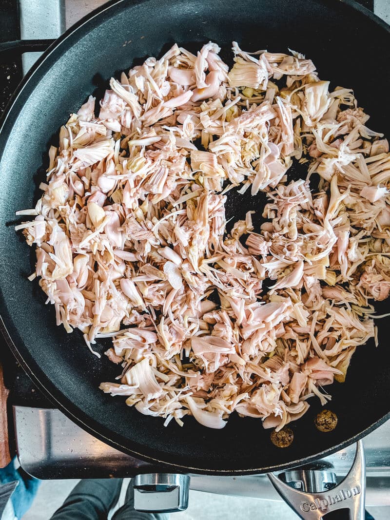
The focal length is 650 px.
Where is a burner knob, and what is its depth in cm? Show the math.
Position in the image: (310, 480)
Edge pixels: (279, 478), (336, 481)
Size in the image = √((336 - 279)² + (481 - 478)²) = 57 px
True size ≈ 4.4 cm
Depth = focal length · true size / size in the image = 650 · 4.4 / 57 = 50.2 cm
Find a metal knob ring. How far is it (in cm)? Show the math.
Position in the image: (161, 492)
Edge pixels: (134, 493), (188, 491)
Size in the image = √((188 - 134)² + (493 - 491)²) = 54 px
True size ≈ 4.3 cm
Depth = focal length · true size / size in the image = 650 · 4.3 / 54 = 51.8 cm
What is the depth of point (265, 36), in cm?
50.0
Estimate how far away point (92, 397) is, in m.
0.50
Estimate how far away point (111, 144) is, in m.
0.49
